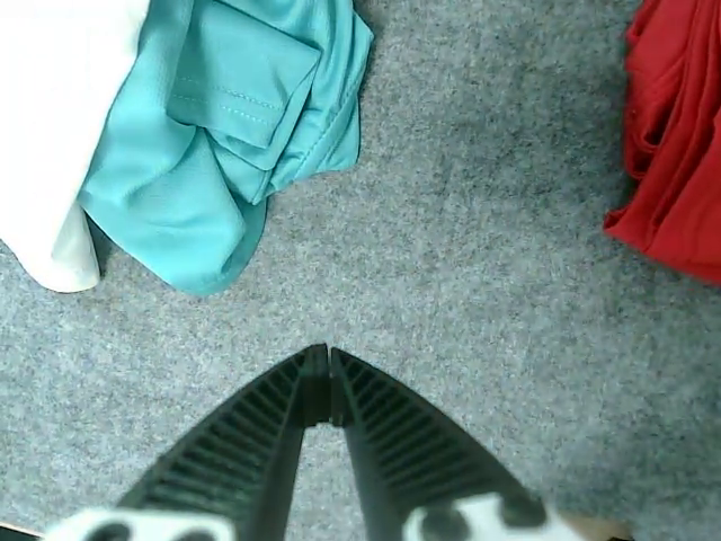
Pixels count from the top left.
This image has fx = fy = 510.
Prompt: Please tell me whether the white shirt at 46,112 or the point at 709,400 is farther from the camera.
a) the white shirt at 46,112
b) the point at 709,400
Response: b) the point at 709,400

Prompt: Please tell me whether the point at 18,506 or the point at 482,113 is farther from the camera.
a) the point at 482,113
b) the point at 18,506
Response: b) the point at 18,506

Prompt: Please tell me whether the teal shirt at 213,135 or the point at 279,278 is farther from the camera.
a) the teal shirt at 213,135
b) the point at 279,278
Response: b) the point at 279,278

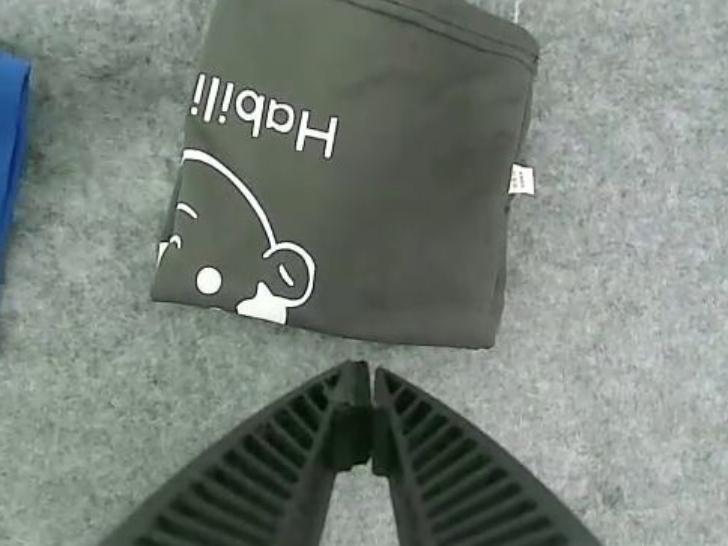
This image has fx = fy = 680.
Prompt: Please tell me whether the point at 597,285 or the point at 54,289 is farther from the camera.
a) the point at 54,289
b) the point at 597,285
Response: b) the point at 597,285

Prompt: Please tell me whether the point at 588,479 or the point at 29,470 is farther from the camera.
a) the point at 29,470
b) the point at 588,479
Response: b) the point at 588,479

